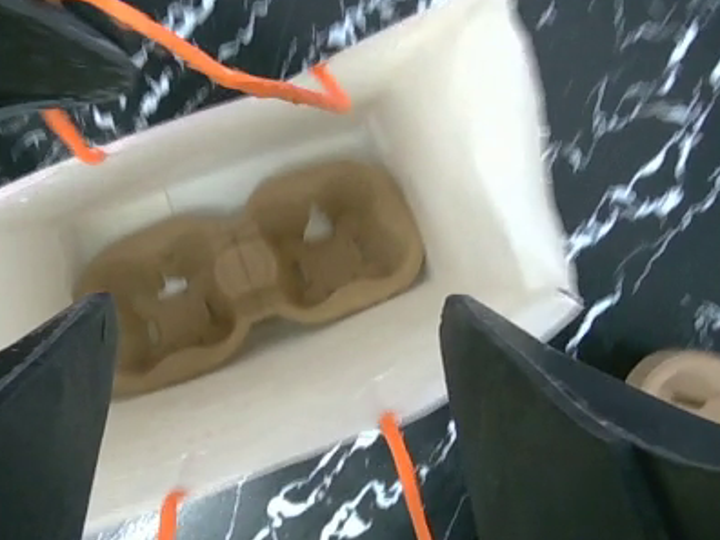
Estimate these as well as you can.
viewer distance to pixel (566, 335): 52.0 centimeters.
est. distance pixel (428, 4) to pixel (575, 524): 48.2 centimeters.
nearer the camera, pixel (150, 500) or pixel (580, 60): Pixel (150, 500).
